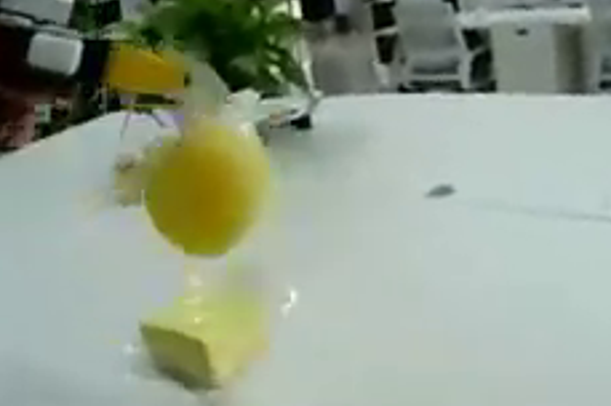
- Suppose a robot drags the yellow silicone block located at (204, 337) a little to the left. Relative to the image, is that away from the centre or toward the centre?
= away from the centre
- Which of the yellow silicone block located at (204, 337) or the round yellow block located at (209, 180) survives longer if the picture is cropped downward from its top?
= the yellow silicone block
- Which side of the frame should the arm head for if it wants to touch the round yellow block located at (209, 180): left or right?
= left
